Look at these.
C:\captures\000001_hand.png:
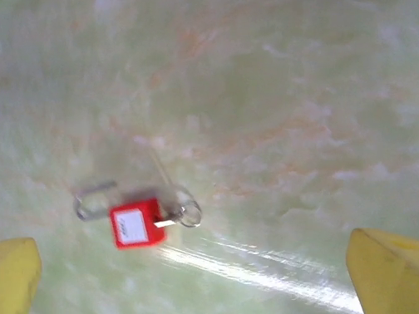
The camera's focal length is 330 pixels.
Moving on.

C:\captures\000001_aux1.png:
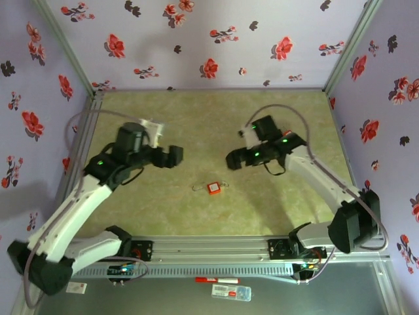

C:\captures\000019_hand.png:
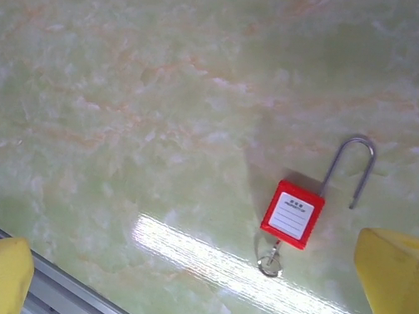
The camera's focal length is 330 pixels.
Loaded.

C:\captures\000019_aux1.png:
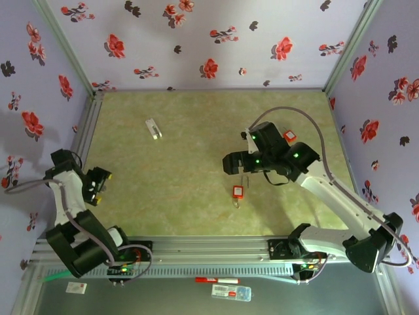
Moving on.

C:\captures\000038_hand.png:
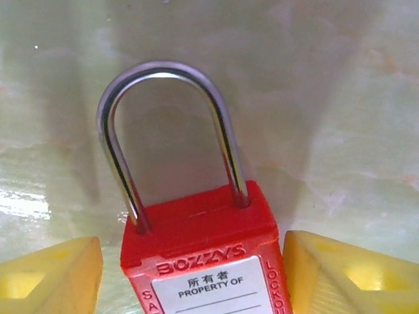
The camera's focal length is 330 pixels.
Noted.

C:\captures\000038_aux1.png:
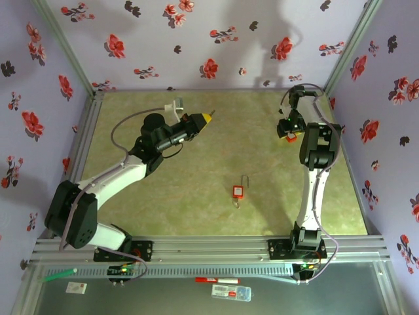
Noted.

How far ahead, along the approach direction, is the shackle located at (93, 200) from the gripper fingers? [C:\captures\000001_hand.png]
About 8.0 inches
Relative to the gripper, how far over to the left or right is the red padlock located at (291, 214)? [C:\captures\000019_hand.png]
3.3 inches right
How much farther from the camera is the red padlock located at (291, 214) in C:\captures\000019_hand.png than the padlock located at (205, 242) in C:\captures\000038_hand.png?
7.4 inches
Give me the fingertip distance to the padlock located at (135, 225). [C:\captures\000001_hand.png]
About 8.2 inches
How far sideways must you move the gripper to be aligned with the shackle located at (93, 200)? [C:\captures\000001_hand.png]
3.9 inches left
